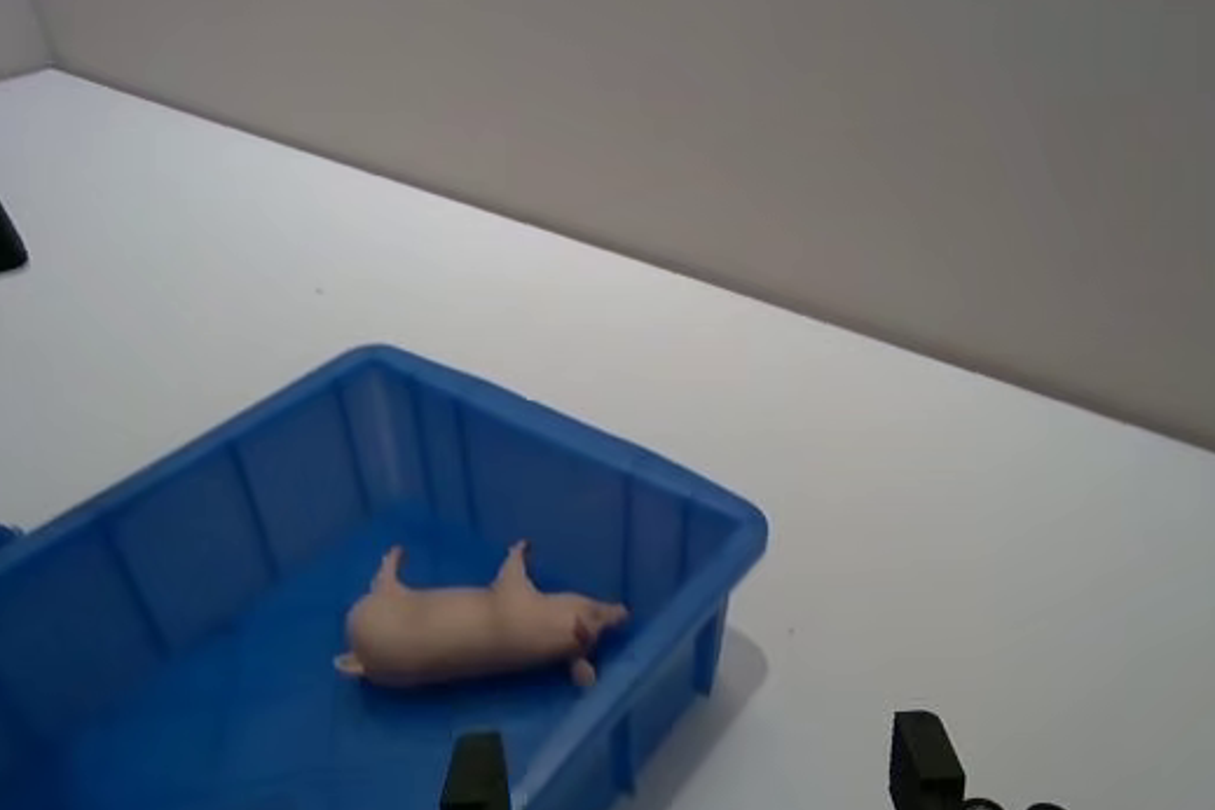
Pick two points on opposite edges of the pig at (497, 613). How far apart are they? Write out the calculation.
True size ≈ 9.4 cm
Edge pixels: (349, 613), (626, 613)
Size in the image = 626 − 349 = 277 px
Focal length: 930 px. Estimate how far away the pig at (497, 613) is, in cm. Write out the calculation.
Depth = focal length × true size / size in the image = 930 × 9.4 / 277 = 31.6 cm
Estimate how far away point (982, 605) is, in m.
0.363
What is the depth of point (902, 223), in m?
0.473
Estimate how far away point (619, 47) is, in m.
0.501
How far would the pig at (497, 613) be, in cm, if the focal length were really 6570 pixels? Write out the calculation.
Depth = focal length × true size / size in the image = 6570 × 9.4 / 277 = 223.0 cm
